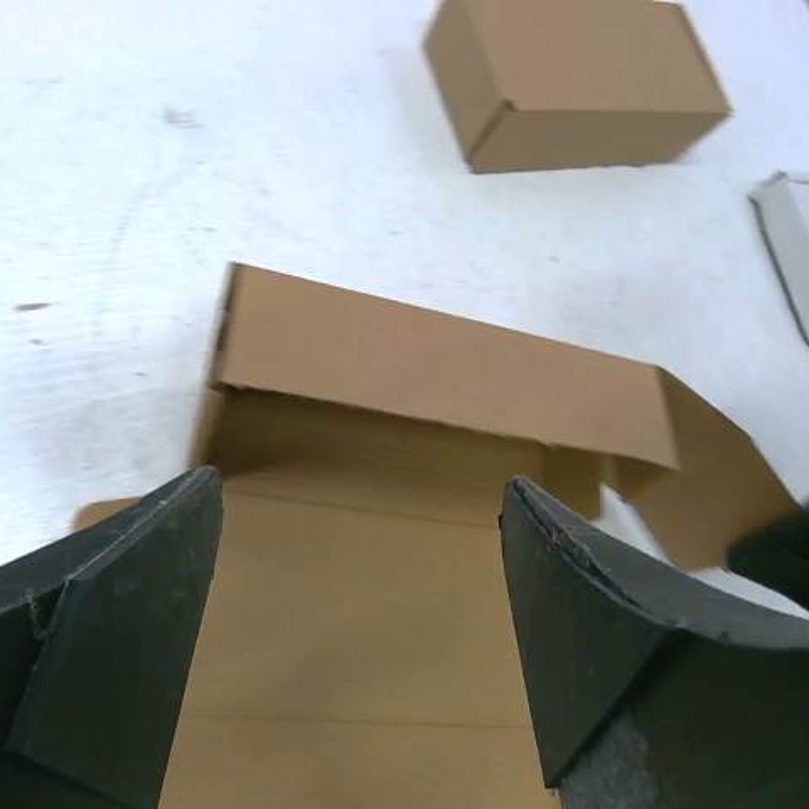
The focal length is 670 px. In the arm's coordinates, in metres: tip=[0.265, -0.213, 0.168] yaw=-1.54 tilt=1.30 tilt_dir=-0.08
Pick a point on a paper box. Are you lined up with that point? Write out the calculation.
Paper box: pixel (550, 83)
Going straight down, the gripper lands at: (245, 580)
Offset right in the image ≈ 0.138 m
Offset up in the image ≈ 0.279 m
Image right, in the arm's axes = (cos(yaw), sin(yaw)) = (cos(-1.54), sin(-1.54)) = (0.031, -1.000)
Image up, in the arm's axes = (-sin(yaw), cos(yaw)) = (1.000, 0.031)
Move = offset right × image right + offset up × image up = 0.138 × (0.031, -1.000) + 0.279 × (1.000, 0.031) = (0.283, -0.129) m
Target = tip + move = (0.265, -0.213) + (0.283, -0.129) = (0.548, -0.342) m
Distance to move = √(0.283² + (-0.129)²) = 0.311 m
Lined up (within 0.02 m)? 0.311 ≥ 0.02, so no
